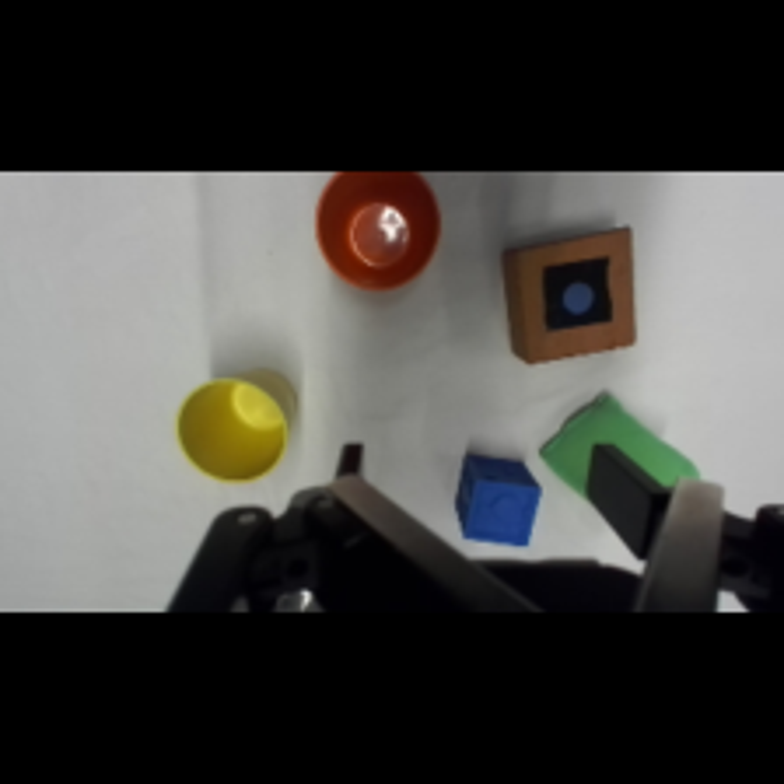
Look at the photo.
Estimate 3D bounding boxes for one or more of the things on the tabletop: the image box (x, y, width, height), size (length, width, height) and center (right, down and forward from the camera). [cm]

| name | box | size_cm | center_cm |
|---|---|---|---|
| brown wooden block | [504, 228, 133, 136] | [9.2, 8.8, 4.1] | [13.9, -7.5, 34.2] |
| blue cube | [458, 455, 84, 91] | [6.2, 6.1, 5.1] | [9.0, 9.3, 37.7] |
| yellow cup | [178, 371, 120, 112] | [8.2, 7.7, 7.5] | [-11.5, 2.3, 34.7] |

